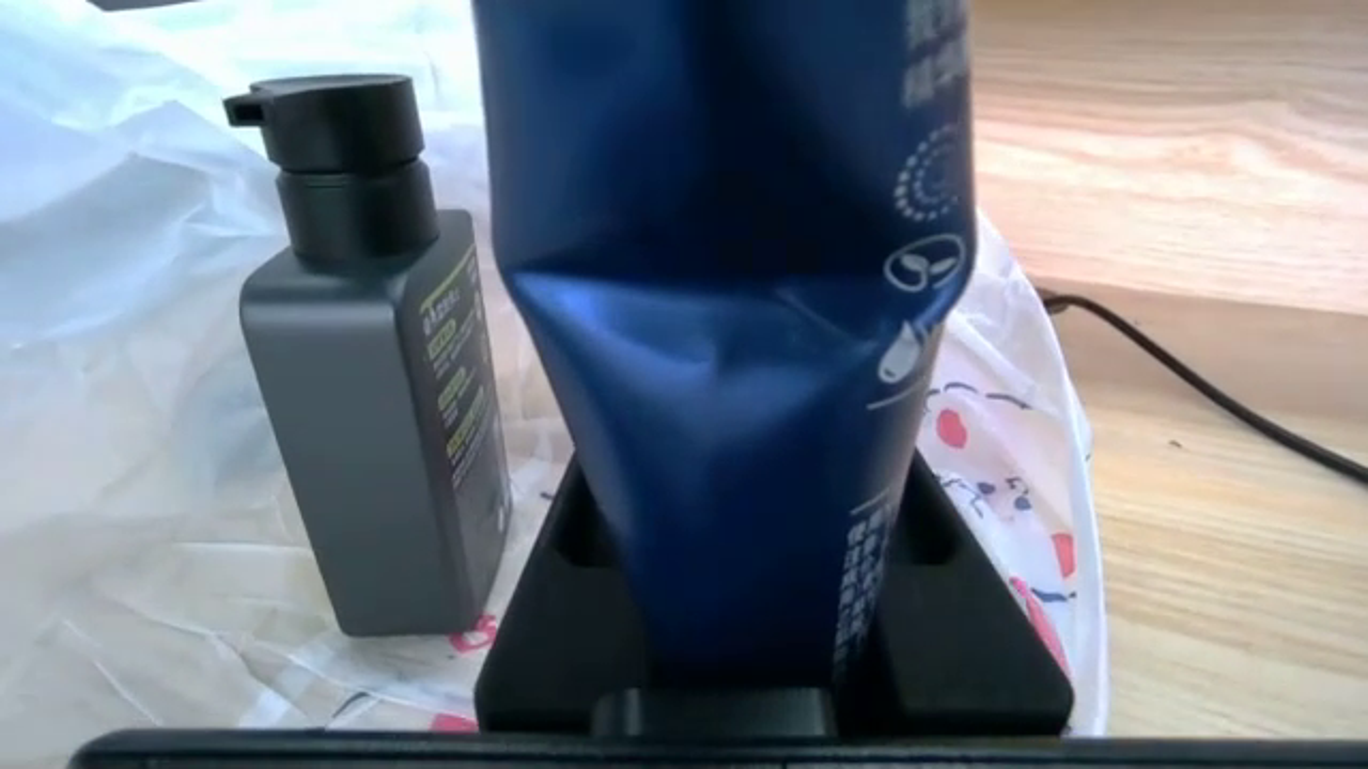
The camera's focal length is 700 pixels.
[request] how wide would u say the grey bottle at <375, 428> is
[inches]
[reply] 2.1 inches.
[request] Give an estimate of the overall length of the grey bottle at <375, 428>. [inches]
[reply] 5.2 inches.
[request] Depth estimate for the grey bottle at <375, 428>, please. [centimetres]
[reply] 14.7 centimetres.
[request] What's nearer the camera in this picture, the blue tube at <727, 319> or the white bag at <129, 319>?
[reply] The blue tube.
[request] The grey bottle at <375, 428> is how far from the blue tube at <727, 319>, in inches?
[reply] 4.6 inches.
